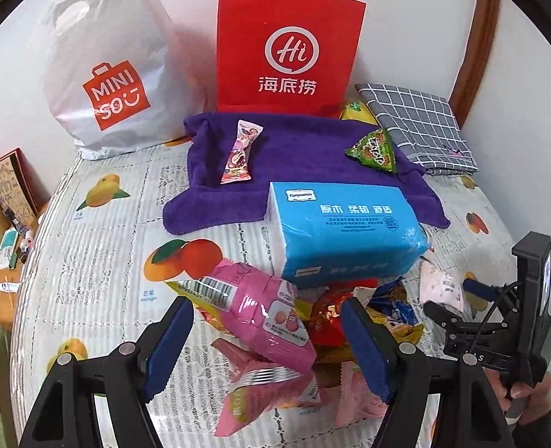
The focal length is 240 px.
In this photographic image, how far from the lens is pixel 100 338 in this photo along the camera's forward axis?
15.5 cm

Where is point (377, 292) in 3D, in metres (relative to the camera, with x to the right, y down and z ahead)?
(0.096, 0.063, 0.203)

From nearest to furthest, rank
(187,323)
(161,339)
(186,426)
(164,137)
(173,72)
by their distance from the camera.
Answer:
(161,339) → (187,323) → (186,426) → (173,72) → (164,137)

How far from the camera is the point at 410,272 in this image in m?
0.247

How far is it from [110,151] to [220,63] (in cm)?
22.6

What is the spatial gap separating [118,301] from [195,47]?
0.447 meters

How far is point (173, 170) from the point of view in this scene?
306mm

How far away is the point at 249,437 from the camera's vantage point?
4.98 inches

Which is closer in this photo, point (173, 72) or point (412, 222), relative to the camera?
point (412, 222)

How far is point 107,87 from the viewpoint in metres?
0.235

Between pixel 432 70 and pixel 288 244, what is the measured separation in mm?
683

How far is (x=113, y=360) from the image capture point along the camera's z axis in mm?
56

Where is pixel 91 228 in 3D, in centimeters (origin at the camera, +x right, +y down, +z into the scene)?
(-22.5, 0.2, 23.0)

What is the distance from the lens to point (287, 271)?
0.190 meters

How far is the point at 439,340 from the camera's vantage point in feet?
0.624

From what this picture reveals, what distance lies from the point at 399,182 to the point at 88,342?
46.0cm

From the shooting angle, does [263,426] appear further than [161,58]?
No

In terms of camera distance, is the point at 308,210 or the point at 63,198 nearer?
the point at 308,210

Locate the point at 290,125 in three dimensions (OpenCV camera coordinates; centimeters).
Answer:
(2.7, -17.3, 39.2)

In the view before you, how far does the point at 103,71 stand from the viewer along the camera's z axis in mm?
210

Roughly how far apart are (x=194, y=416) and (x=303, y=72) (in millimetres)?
454

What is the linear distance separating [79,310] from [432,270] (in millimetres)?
392

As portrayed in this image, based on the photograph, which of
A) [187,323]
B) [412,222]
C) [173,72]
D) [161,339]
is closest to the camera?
[161,339]
